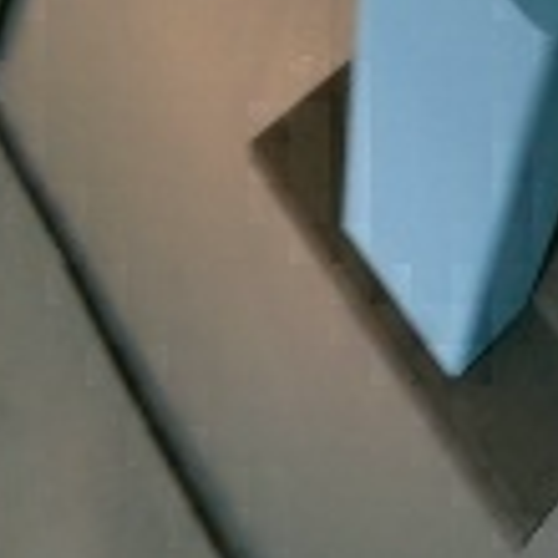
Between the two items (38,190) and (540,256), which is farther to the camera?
(38,190)

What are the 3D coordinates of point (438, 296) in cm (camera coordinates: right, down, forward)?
(4.1, 0.3, 19.9)

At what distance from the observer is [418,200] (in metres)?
0.186

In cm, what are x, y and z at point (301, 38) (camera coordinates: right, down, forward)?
(0.8, -6.3, 27.6)

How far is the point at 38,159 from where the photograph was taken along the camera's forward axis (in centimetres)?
38.6

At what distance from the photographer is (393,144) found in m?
0.187

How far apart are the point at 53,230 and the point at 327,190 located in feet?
0.609

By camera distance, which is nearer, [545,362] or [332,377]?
[545,362]

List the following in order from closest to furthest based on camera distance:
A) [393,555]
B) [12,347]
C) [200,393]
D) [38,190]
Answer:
[393,555], [200,393], [12,347], [38,190]

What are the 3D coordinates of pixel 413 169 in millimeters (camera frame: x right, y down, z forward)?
(32, -19, 183)

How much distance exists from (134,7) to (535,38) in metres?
0.233

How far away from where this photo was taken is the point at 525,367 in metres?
0.215

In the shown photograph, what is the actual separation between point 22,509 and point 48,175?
0.115 metres

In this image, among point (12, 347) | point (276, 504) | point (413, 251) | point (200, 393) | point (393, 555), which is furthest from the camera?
point (12, 347)

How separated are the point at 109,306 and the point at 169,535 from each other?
0.083 metres

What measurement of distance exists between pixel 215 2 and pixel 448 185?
6.15 inches

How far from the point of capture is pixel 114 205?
0.353 m

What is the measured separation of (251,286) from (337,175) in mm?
74

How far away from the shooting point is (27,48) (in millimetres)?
383

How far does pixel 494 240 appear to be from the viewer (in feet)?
0.554

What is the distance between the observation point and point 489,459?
0.677ft

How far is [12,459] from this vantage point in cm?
34.2

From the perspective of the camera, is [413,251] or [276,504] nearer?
[413,251]
